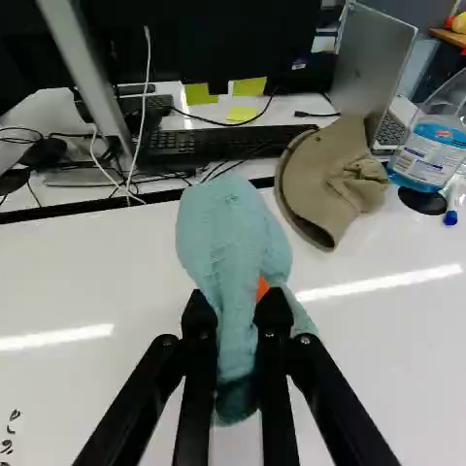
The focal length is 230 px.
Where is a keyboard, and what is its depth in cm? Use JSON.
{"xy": [206, 143], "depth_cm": 51.0}
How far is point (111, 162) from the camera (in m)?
0.49
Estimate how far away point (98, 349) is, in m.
0.28
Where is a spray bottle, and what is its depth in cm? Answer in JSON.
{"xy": [433, 145], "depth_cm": 39.4}
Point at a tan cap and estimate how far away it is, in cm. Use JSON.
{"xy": [334, 184], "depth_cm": 42.1}
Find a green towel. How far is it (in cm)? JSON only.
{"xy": [231, 234], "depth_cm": 12.3}
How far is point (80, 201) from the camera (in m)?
0.44
